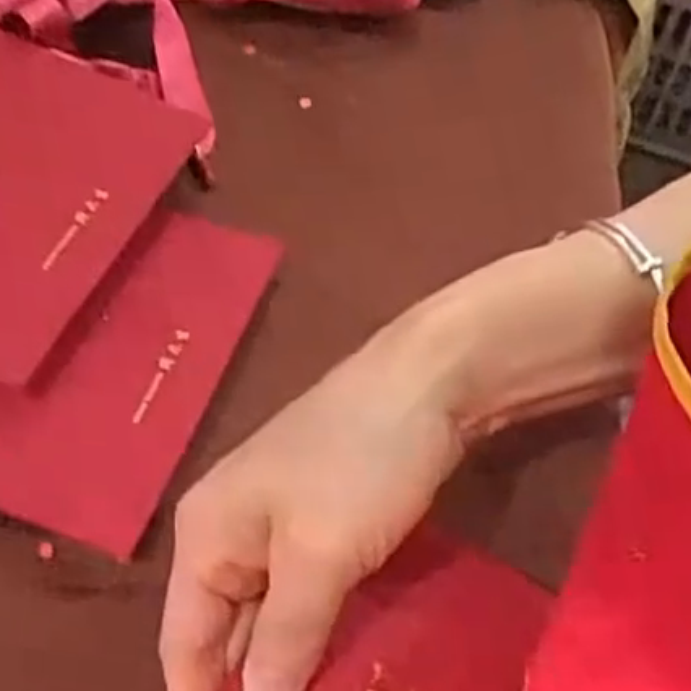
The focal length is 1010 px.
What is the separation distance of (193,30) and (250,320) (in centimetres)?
15.4

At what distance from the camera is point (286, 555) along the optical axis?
10.59 inches

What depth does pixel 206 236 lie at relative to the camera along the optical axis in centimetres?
40.3

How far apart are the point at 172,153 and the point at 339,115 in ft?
0.28

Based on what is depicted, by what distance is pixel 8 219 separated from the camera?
1.280 ft

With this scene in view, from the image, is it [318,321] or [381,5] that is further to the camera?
[381,5]

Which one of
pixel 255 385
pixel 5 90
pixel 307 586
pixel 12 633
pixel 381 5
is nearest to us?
pixel 307 586

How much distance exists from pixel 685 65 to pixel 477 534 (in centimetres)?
77.8

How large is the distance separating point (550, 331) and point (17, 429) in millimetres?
186

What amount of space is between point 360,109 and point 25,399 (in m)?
0.20

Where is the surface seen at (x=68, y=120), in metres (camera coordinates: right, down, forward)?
(-0.115, -0.093, 0.412)

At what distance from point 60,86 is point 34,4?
3.9 cm

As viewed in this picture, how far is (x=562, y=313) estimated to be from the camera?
0.30m

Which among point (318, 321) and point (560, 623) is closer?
point (560, 623)

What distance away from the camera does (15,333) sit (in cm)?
36.5

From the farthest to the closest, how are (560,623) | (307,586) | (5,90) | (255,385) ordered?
(5,90), (255,385), (560,623), (307,586)

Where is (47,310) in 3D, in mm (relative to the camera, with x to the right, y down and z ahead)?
(-112, -13, 371)

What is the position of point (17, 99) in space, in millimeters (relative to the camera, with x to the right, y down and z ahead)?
(-138, -104, 416)

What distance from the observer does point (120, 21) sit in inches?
18.10

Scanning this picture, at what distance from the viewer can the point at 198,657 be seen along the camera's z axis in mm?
278

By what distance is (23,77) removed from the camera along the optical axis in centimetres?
42.2

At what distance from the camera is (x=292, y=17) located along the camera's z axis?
1.534 feet

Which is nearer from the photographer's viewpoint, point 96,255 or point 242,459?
point 242,459
